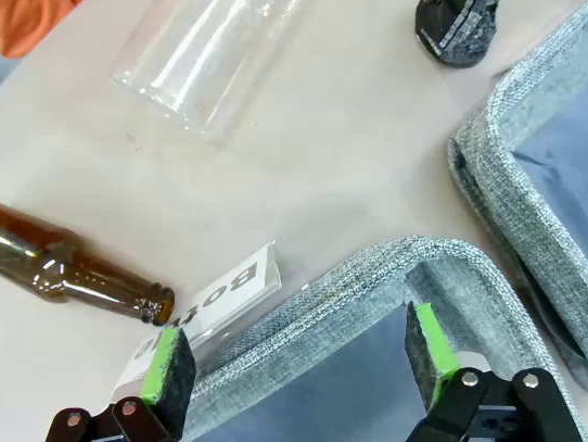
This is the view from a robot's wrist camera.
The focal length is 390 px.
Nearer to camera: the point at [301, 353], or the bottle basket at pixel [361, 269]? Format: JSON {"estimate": "bottle basket at pixel [361, 269]"}
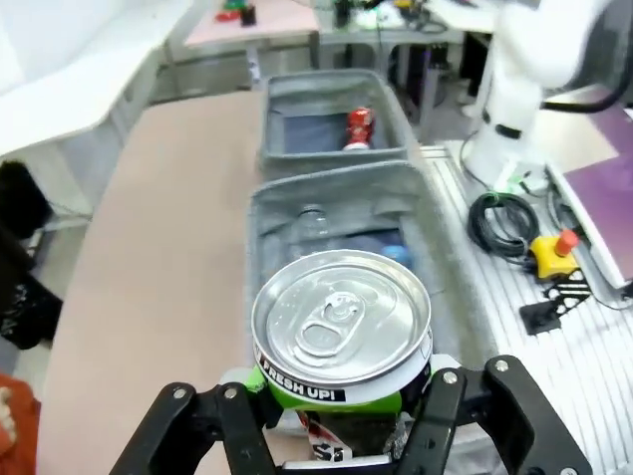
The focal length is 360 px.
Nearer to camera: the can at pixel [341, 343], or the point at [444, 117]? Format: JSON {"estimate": "can at pixel [341, 343]"}
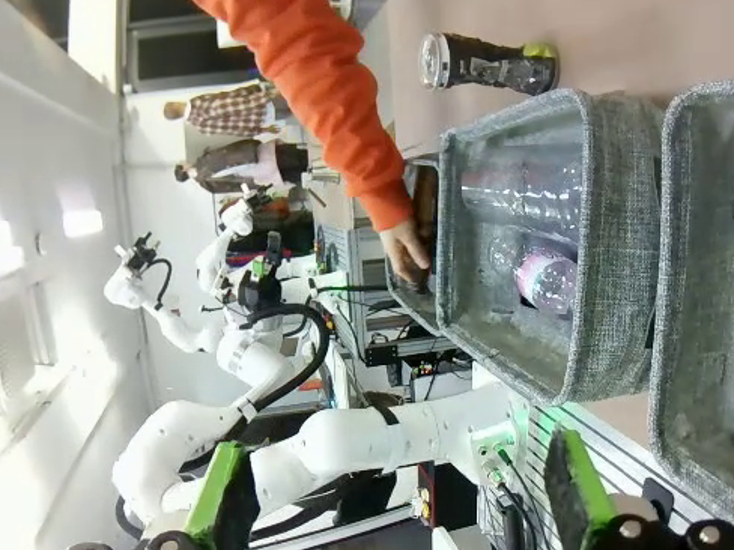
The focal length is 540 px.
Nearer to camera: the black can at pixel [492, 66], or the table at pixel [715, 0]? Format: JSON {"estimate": "table"}
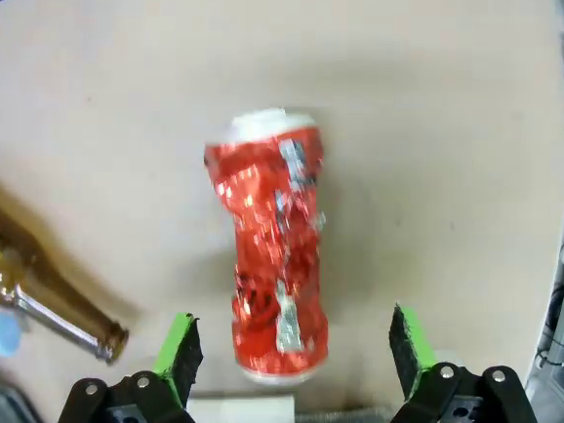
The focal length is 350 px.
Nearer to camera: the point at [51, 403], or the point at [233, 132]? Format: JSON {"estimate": "point at [233, 132]"}
